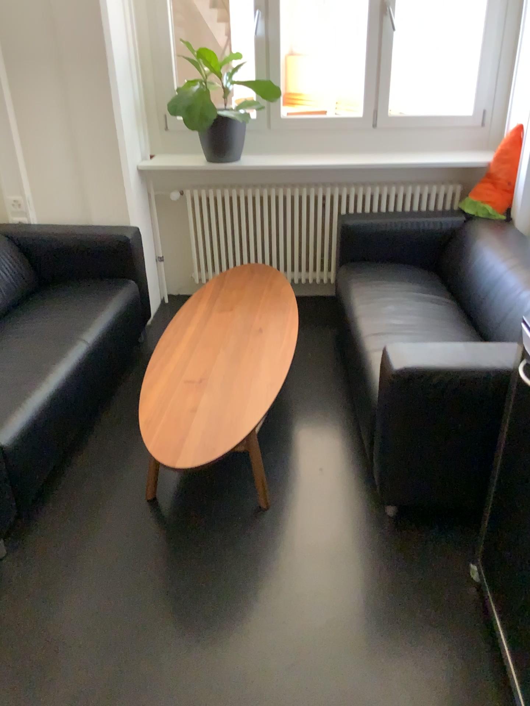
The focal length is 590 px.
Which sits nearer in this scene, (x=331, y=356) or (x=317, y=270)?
(x=331, y=356)

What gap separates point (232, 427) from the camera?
1919 mm

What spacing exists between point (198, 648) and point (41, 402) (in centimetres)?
97

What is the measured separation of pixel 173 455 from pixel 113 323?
1.12 metres

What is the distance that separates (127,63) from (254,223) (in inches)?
43.4

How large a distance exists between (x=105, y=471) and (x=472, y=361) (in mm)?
1458

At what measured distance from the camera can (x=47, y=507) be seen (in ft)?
7.09

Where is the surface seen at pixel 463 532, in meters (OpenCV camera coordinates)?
(0.68, 0.64, 2.00)

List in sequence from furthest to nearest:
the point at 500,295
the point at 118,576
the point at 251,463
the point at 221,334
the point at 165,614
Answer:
the point at 221,334
the point at 500,295
the point at 251,463
the point at 118,576
the point at 165,614

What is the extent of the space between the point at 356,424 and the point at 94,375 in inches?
46.5

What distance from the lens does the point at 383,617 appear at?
67.9 inches

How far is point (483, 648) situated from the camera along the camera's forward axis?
1617 mm

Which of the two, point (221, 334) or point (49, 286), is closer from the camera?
point (221, 334)

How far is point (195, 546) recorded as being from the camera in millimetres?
1986

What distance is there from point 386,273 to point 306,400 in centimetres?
83

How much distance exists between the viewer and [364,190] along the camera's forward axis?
3439 mm

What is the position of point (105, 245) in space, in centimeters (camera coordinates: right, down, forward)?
(-82, -52, 303)

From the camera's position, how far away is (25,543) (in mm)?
2014

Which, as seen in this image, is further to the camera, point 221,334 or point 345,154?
point 345,154

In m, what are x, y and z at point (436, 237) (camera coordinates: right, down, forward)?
(0.95, -0.60, 3.22)

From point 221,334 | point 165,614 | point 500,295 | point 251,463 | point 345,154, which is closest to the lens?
point 165,614

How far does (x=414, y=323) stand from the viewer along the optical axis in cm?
243

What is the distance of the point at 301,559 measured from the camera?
1.93 meters
